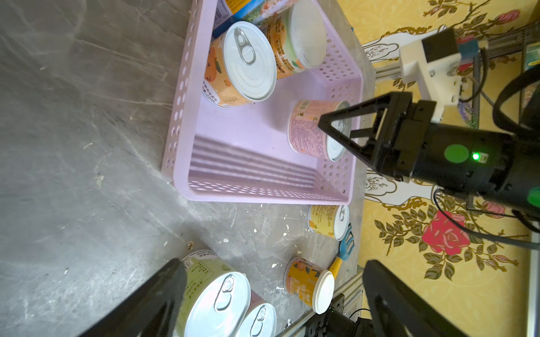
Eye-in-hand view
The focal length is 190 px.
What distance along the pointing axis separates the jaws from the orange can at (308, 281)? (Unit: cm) 14.7 cm.
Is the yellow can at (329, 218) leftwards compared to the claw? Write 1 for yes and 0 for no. 0
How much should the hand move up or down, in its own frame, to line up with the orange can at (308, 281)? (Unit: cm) 23.8 cm down.
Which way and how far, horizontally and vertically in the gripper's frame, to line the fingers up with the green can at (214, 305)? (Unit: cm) 5.6 cm to the left / 11.5 cm down.
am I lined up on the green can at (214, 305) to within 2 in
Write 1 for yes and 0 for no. 0
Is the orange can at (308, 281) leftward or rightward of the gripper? Right.
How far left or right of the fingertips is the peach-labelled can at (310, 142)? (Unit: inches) 2.1 in to the right.
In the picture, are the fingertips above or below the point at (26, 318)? Above.
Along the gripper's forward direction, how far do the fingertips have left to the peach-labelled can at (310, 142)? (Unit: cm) 17.5 cm.
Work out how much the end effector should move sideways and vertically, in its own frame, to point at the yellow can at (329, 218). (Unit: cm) 11.8 cm to the right / 17.9 cm down.
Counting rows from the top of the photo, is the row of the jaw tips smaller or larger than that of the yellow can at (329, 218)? Larger.
